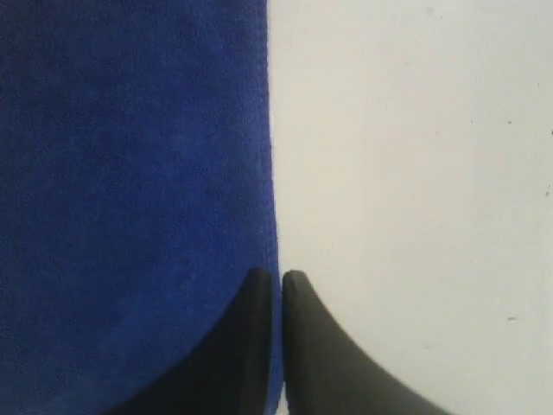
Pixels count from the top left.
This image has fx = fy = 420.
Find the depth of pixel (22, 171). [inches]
6.8
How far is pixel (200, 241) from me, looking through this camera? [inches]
7.1
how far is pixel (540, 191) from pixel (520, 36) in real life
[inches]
2.6
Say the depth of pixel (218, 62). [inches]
7.0
